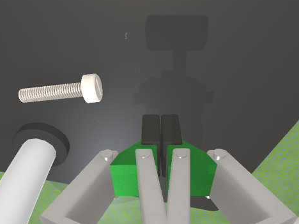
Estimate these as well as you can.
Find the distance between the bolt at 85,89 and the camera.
29.4 cm
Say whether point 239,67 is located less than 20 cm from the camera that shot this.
No
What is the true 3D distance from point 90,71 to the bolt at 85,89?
3.6 cm
